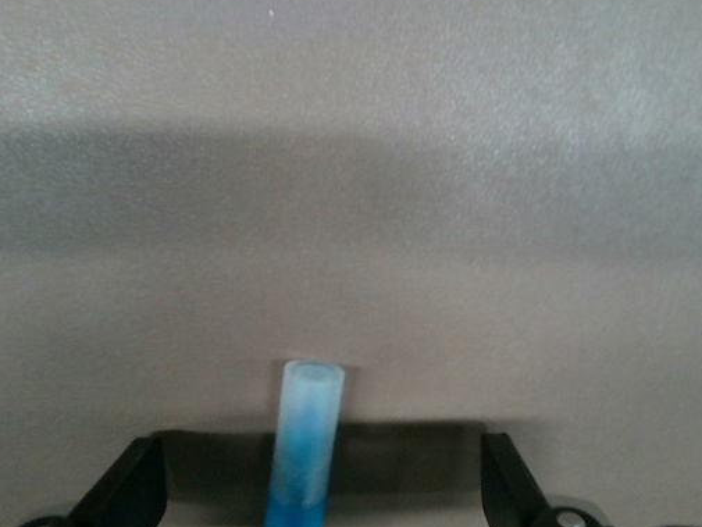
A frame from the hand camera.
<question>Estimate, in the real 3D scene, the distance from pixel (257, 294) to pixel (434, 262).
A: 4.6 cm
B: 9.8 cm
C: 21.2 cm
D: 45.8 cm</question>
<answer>A</answer>
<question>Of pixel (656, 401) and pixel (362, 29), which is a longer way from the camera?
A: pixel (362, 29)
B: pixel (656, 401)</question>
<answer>B</answer>
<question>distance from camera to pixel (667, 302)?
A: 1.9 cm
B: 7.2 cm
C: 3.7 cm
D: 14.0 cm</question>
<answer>D</answer>
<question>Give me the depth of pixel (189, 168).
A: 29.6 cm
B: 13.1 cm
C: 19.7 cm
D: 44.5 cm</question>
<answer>B</answer>
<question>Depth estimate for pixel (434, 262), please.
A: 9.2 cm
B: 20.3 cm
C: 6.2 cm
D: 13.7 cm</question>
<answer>D</answer>
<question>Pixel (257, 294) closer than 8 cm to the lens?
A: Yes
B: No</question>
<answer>B</answer>
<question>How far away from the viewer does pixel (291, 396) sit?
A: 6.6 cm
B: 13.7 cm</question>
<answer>B</answer>
